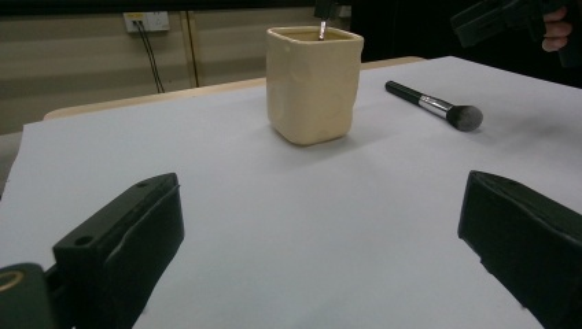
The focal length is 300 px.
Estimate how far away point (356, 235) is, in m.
0.220
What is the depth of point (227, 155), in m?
0.307
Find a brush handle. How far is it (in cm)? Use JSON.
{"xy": [402, 92], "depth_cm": 44.9}
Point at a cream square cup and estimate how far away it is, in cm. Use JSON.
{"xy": [312, 65], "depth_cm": 27.1}
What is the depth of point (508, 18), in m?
0.305
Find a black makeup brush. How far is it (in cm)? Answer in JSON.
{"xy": [463, 115], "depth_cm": 36.1}
